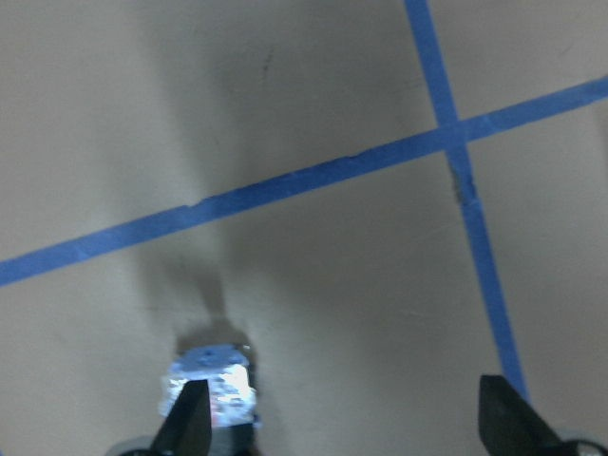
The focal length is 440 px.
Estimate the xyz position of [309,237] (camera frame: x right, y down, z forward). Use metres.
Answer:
(0.001, 0.004, 0.197)

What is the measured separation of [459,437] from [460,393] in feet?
0.076

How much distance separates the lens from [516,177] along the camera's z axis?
0.668 feet

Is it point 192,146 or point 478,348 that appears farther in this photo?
point 478,348

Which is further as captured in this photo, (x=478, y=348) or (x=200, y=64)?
(x=478, y=348)

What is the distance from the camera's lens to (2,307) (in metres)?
0.188

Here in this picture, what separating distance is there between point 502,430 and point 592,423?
139 mm

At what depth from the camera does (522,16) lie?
0.194 metres

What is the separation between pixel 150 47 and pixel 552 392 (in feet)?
0.812

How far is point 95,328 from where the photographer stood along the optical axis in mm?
193

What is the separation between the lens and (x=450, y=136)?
7.79 inches

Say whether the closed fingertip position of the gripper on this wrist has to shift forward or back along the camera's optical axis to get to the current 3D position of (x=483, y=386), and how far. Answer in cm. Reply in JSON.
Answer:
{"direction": "back", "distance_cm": 2.0}

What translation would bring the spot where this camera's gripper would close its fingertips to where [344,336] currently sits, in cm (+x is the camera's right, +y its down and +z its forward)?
(0.5, -0.8, 4.5)

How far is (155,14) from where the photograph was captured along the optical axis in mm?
179

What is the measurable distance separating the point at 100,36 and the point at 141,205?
0.230 feet

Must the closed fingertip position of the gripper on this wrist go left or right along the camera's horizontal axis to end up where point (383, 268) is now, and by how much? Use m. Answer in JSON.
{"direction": "right", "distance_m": 0.023}

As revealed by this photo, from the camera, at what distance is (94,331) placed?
0.634 ft

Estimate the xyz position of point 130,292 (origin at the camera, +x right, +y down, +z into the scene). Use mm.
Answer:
(-77, 27, 193)

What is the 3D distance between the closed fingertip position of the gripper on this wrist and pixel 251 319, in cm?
5.7

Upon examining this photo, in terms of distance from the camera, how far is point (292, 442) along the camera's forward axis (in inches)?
8.26

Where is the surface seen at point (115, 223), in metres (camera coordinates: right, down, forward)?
(-0.082, -0.003, 0.188)

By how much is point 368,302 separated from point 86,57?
6.26 inches

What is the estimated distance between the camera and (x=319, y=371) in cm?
20.6

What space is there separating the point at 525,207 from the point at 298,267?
11.0 cm

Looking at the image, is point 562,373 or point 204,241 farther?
point 562,373
